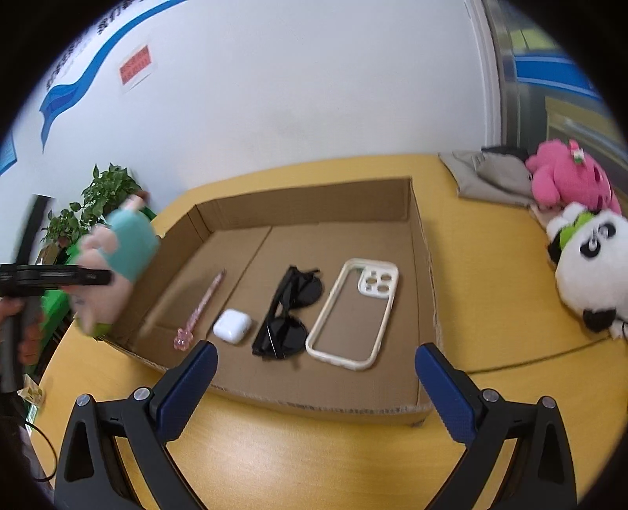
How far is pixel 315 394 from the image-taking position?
207mm

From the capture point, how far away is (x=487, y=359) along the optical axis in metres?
0.19

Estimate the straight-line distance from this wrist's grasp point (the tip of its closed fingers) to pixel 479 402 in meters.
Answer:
0.09

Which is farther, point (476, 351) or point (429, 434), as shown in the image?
point (476, 351)

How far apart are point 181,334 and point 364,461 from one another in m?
0.27

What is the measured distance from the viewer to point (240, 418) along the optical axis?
0.659 feet

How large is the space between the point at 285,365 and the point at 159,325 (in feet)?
0.74

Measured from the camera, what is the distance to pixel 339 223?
42.0 centimetres

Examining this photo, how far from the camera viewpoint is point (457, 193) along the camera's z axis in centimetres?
44.5

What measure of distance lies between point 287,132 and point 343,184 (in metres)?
0.53

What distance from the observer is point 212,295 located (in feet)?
1.12

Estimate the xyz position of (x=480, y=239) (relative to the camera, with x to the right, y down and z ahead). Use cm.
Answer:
(26.6, -5.0, 32.3)

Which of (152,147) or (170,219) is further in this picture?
(152,147)

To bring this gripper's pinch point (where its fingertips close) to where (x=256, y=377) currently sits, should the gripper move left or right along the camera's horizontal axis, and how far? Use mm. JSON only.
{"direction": "left", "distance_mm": 61}

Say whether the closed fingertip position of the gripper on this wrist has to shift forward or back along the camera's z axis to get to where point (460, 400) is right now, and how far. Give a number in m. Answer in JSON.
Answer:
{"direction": "back", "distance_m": 0.066}

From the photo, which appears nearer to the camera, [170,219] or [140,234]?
[140,234]

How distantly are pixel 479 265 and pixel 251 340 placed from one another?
31.5 centimetres

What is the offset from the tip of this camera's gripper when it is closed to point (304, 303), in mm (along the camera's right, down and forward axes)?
(-14, 3, 166)

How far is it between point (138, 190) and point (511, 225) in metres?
1.47

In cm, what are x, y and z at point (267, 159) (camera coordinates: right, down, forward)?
(-17.6, -41.7, 83.3)

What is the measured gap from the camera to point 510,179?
0.41 m

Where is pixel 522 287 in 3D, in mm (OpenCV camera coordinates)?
(280, 23, 239)

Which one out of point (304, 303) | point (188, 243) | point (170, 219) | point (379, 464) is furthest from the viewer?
point (170, 219)

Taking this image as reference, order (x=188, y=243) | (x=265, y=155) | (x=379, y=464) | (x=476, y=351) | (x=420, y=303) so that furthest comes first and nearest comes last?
1. (x=265, y=155)
2. (x=188, y=243)
3. (x=420, y=303)
4. (x=476, y=351)
5. (x=379, y=464)

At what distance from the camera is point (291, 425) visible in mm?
190

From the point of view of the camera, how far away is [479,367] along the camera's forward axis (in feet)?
0.60

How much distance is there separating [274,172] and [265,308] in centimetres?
63.7
